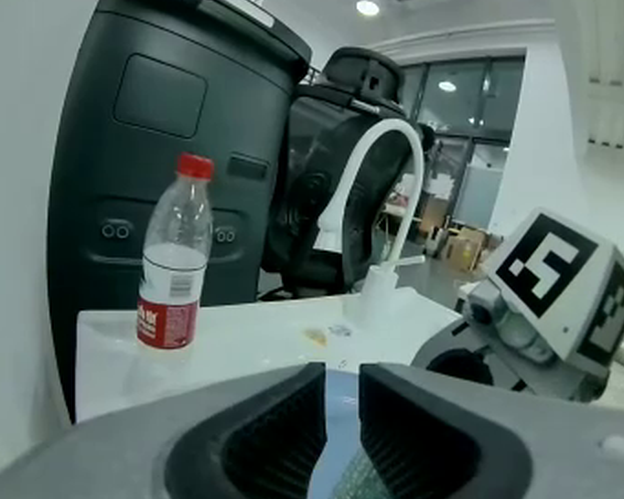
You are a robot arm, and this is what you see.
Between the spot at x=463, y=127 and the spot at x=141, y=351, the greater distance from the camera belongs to the spot at x=463, y=127.
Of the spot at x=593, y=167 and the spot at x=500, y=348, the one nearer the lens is the spot at x=500, y=348.
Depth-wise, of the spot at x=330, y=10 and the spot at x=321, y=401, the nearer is the spot at x=321, y=401.
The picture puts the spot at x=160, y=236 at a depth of 9.4 inches.
